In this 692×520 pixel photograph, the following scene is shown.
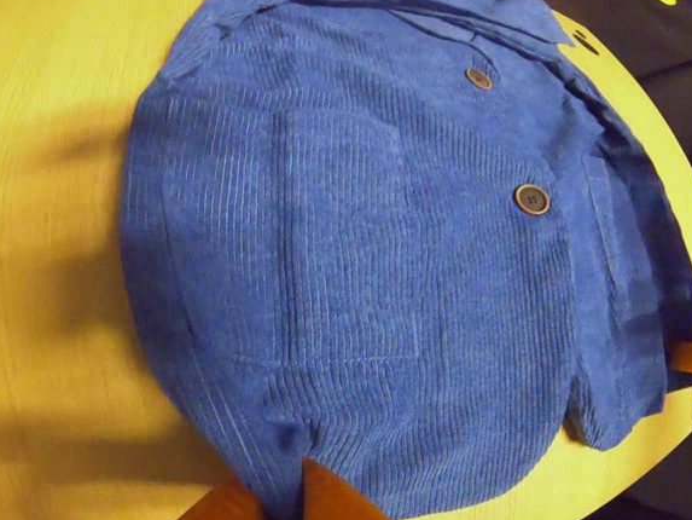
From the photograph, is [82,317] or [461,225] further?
[461,225]

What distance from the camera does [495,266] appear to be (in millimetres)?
199

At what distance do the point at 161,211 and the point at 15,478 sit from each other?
0.16 m

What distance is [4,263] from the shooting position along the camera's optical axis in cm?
13.0

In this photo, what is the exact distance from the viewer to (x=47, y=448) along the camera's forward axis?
0.11 m

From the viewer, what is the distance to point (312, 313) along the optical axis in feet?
0.52

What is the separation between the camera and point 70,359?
0.425 feet

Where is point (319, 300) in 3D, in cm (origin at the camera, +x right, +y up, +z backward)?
(-1.1, -1.9, -16.1)

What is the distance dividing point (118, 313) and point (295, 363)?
8.0 cm

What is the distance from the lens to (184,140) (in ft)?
0.54

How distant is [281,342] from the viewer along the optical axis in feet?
0.49

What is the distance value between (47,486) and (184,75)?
0.815 ft

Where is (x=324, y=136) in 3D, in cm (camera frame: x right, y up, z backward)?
(-0.9, 7.1, -18.6)

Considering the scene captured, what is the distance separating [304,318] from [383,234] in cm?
6.1

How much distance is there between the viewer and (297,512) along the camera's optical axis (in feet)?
0.30

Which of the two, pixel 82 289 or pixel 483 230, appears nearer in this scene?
pixel 82 289

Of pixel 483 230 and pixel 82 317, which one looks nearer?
pixel 82 317

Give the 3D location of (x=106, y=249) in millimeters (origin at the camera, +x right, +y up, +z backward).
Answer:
(-105, 9, -148)

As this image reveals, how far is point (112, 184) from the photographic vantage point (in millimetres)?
158

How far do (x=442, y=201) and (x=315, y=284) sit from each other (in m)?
0.09

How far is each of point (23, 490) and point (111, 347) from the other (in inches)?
3.91
